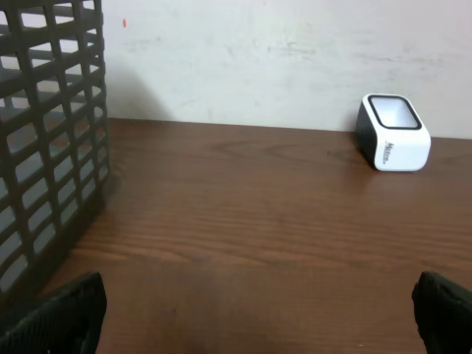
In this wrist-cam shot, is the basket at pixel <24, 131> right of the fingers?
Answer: nope
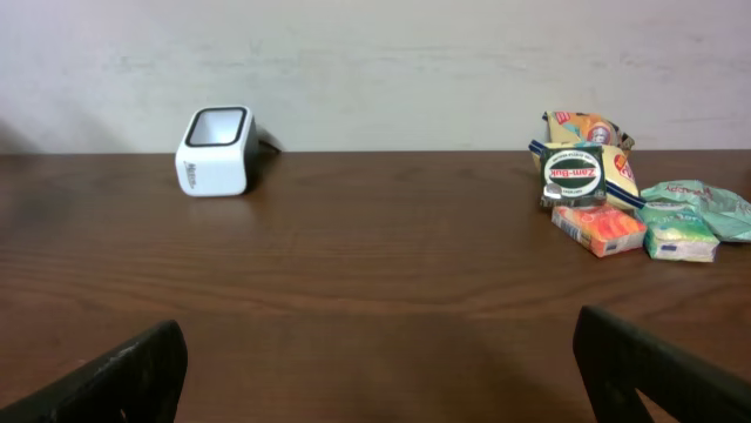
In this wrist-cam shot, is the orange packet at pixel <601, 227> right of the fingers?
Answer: yep
